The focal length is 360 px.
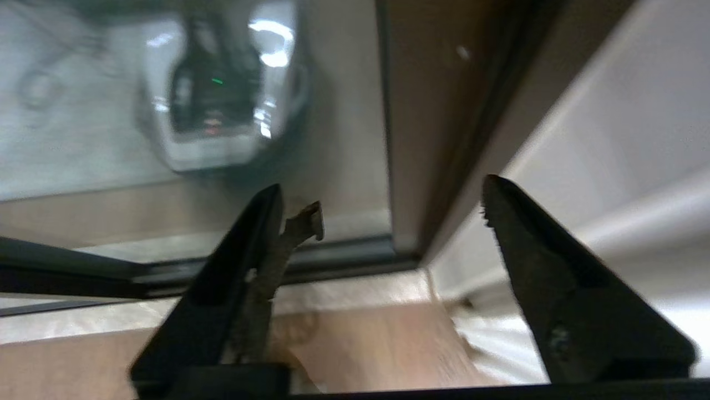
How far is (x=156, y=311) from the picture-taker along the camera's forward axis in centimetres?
140.3

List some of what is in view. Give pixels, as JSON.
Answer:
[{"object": "glass balcony door", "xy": [333, 128]}, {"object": "pale wall", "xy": [609, 138]}]
